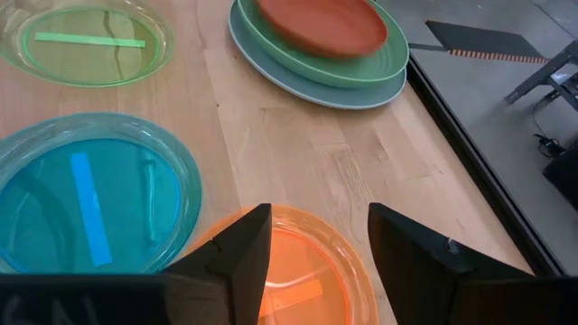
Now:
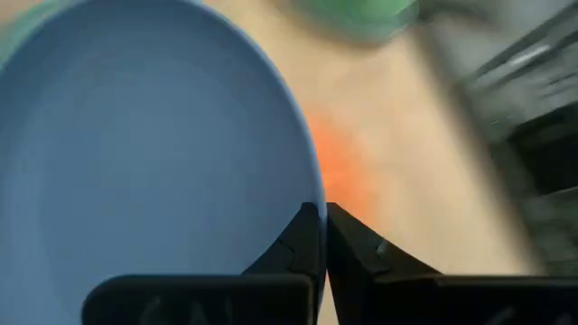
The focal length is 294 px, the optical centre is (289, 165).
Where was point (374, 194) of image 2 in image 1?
hidden
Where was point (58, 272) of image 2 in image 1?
out of view
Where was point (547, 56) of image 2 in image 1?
out of view
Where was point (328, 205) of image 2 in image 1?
on the gripper
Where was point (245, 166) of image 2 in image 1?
out of view
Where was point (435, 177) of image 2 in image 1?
hidden
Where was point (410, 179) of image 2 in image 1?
hidden
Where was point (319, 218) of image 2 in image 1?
on the gripper
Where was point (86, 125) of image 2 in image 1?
hidden
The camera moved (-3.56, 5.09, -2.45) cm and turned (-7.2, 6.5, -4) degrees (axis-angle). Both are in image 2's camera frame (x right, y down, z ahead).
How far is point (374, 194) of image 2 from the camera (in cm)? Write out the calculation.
Same point in image 1: hidden, so can't triangulate
Estimated depth ≈ 30.5 cm
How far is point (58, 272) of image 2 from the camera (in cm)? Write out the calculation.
Same point in image 1: out of view, so can't triangulate
Estimated depth ≈ 15.6 cm
